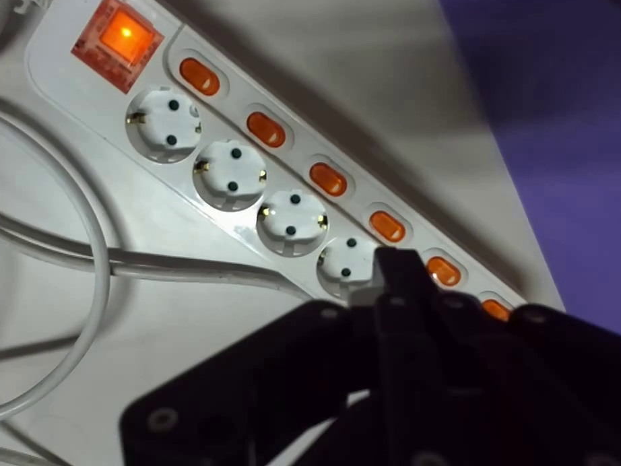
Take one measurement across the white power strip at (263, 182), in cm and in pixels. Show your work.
Physical span: about 7.2 cm
Edge pixels: (227, 231), (307, 124)
Span in the image = sqrt((307 - 227)^2 + (231 - 124)^2) = 134 px
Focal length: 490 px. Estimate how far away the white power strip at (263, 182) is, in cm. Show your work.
Distance from the camera = focal length * physical span / span in the image = 490 * 7.2 / 134 = 26.3 cm
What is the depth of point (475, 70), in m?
0.28
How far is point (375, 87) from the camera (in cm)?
28.6
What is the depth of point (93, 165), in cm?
30.1
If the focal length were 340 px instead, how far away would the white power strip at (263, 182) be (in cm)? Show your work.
Distance from the camera = focal length * physical span / span in the image = 340 * 7.2 / 134 = 18.3 cm
